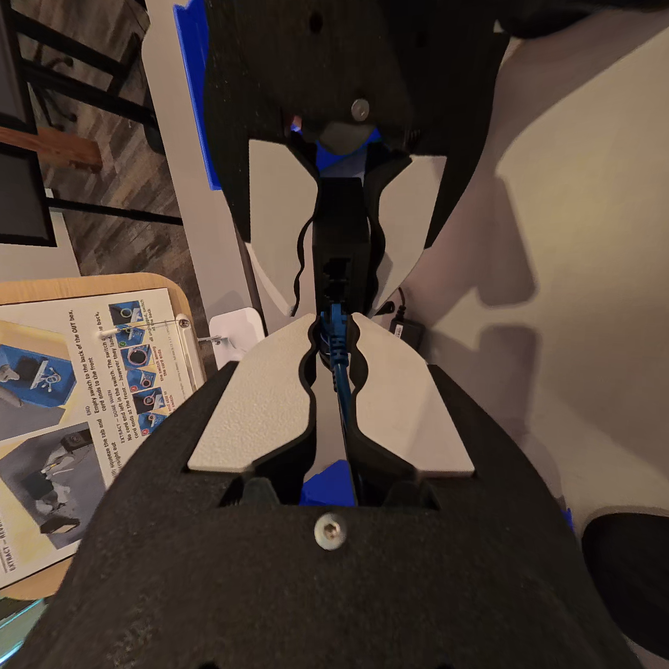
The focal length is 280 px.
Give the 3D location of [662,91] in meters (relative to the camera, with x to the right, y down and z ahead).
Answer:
(0.235, -0.174, 0.201)

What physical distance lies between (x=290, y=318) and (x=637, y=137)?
1.321 ft

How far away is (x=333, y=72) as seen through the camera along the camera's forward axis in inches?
3.29

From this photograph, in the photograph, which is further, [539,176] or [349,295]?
[539,176]

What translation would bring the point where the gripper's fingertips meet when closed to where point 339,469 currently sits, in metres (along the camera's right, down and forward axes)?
(0.008, 0.201, 0.257)

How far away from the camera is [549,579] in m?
0.05

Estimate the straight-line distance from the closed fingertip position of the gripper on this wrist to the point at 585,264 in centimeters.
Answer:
24.1

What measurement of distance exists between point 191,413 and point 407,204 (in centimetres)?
11.2

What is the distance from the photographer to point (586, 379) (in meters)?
0.25

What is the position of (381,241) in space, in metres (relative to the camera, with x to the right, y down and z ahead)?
(0.022, -0.044, 0.133)

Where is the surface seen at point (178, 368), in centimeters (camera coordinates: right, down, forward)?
(-20.8, 4.5, 37.4)

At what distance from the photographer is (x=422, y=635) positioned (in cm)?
3.9

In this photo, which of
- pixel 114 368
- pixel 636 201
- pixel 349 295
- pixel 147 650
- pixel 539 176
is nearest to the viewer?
pixel 147 650

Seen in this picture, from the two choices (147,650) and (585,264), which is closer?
(147,650)

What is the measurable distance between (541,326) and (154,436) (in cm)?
31.1

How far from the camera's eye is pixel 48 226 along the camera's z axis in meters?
0.77

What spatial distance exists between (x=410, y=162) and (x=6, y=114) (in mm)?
877

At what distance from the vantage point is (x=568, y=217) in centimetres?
24.1

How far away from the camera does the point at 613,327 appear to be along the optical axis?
0.24 meters

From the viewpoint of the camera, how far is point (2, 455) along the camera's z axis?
0.950 feet

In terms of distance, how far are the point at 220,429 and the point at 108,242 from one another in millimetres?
3393

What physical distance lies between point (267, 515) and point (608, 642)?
0.06m

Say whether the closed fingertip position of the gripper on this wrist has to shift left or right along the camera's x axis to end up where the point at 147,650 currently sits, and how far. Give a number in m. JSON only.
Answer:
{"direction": "left", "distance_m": 0.024}

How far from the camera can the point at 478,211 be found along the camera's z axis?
0.914ft

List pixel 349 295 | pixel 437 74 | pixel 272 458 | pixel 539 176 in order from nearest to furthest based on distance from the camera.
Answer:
1. pixel 272 458
2. pixel 437 74
3. pixel 349 295
4. pixel 539 176

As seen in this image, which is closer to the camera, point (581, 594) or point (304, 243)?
point (581, 594)

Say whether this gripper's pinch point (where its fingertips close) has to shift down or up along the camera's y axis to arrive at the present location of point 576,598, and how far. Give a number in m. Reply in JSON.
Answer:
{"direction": "down", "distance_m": 0.051}
